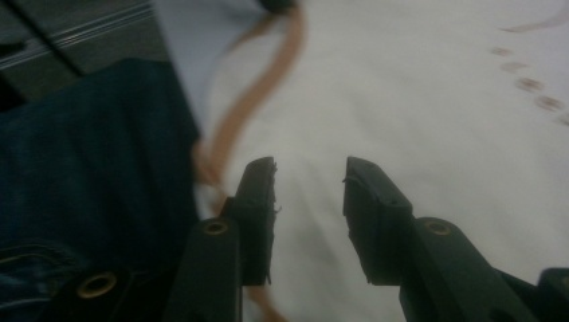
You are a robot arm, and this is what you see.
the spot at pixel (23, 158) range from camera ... 19 cm.
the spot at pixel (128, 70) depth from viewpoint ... 25 cm.
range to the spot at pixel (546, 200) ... 14 cm.
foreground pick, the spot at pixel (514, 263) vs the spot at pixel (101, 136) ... The spot at pixel (514, 263).
